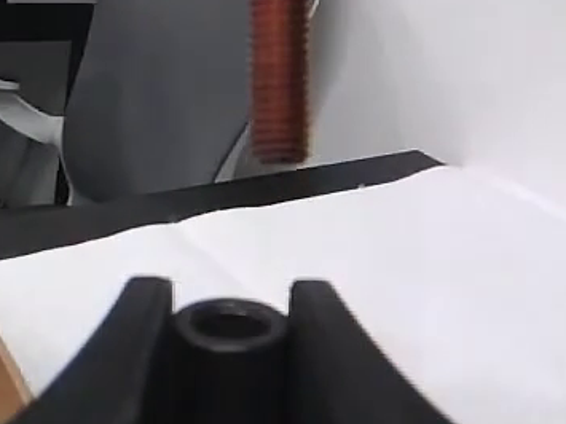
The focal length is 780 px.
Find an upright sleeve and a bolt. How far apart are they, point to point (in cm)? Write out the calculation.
Upright sleeve: at (228, 415), depth ≈ 9.8 cm
Bolt: at (279, 15), depth ≈ 11.0 cm
Difference across the image ≈ 5.2 cm
Depth difference = 11.0 - 9.8 = 1.2 cm
Total distance = √(difference across the image² + depth difference²) = √(5.2² + 1.2²) = 5.3 cm
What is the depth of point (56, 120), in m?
1.331
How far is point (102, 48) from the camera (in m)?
1.217
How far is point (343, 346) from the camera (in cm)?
9.3
